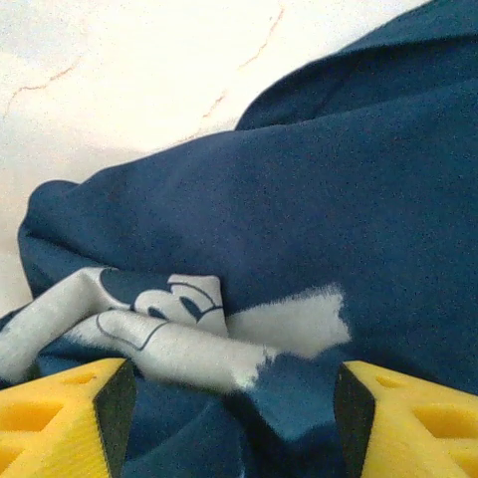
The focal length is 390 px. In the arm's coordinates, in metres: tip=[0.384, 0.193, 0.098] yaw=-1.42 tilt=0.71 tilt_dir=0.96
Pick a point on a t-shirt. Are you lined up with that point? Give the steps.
T-shirt: at (360, 199)
Spot straight below the gripper: (277, 354)
Offset right in the image ~ 0.016 m
Offset up in the image ~ 0.047 m
Image right, in the arm's axes = (cos(yaw), sin(yaw)) = (cos(-1.42), sin(-1.42)) = (0.150, -0.989)
Image up, in the arm's axes = (-sin(yaw), cos(yaw)) = (0.989, 0.150)
Move = offset right * image right + offset up * image up = 0.016 * (0.150, -0.989) + 0.047 * (0.989, 0.150) = (0.049, -0.009) m
New position = tip + move = (0.384, 0.193) + (0.049, -0.009) = (0.433, 0.184) m
Distance to move = sqrt(0.049**2 + (-0.009)**2) = 0.050 m
Lined up (within 0.02 m)? 0.050 >= 0.02, so no
